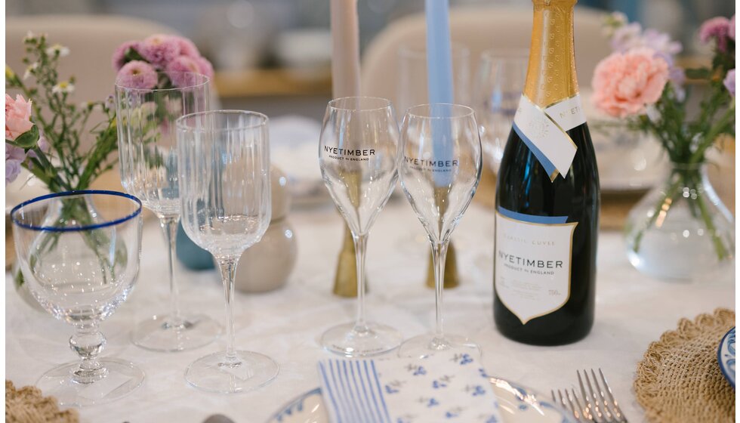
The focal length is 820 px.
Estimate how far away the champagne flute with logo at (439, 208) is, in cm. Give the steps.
Opposite edges: (439, 104), (438, 353)
True span ~ 23.5 cm
Span in pixels = sqrt((439 - 438)**2 + (353 - 104)**2) = 249 px
Distance = focal length * true span / span in pixels = 820 * 23.5 / 249 = 77.4 cm
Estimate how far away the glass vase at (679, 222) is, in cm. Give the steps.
Opposite edges: (679, 165), (679, 280)
True span ~ 14.5 cm
Span in pixels = 280 - 165 = 115 px
Distance = focal length * true span / span in pixels = 820 * 14.5 / 115 = 103.4 cm
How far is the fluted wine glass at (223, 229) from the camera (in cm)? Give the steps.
Opposite edges: (222, 109), (232, 393)
True span ~ 25.9 cm
Span in pixels = sqrt((232 - 222)**2 + (393 - 109)**2) = 284 px
Distance = focal length * true span / span in pixels = 820 * 25.9 / 284 = 74.8 cm
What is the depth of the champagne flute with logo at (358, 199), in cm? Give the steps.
Opposite edges: (358, 96), (361, 356)
True span ~ 25.6 cm
Span in pixels = sqrt((361 - 358)**2 + (356 - 96)**2) = 260 px
Distance = focal length * true span / span in pixels = 820 * 25.6 / 260 = 80.7 cm
